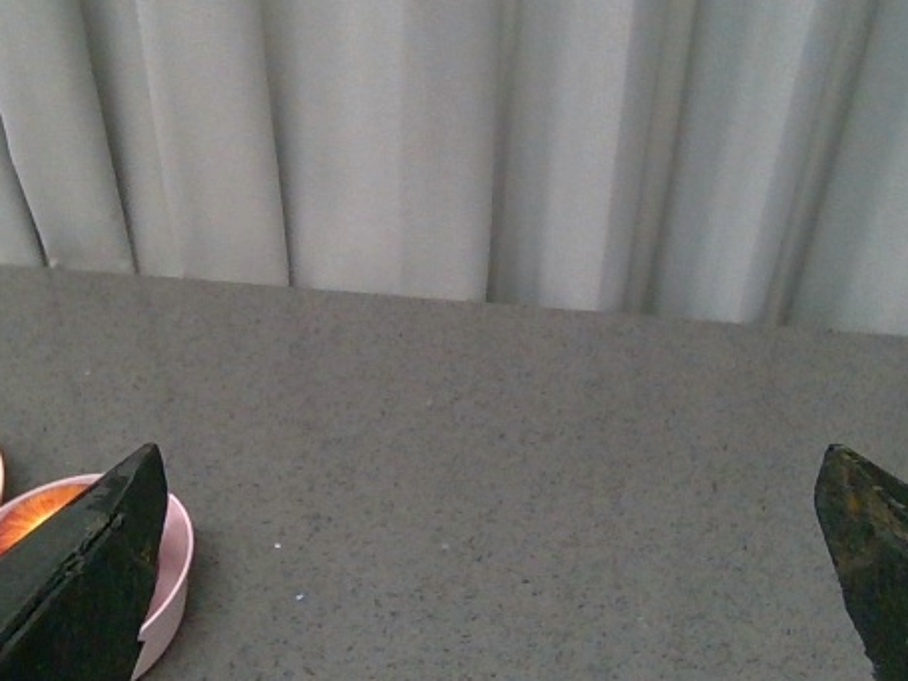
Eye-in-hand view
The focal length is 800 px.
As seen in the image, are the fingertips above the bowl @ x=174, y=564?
yes
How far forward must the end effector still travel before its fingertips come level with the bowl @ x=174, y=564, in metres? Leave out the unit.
0.201
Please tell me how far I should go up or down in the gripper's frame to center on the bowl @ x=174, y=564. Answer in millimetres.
255 down
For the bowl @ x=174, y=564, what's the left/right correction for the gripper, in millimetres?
129 to the left
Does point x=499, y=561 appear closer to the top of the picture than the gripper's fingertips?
no
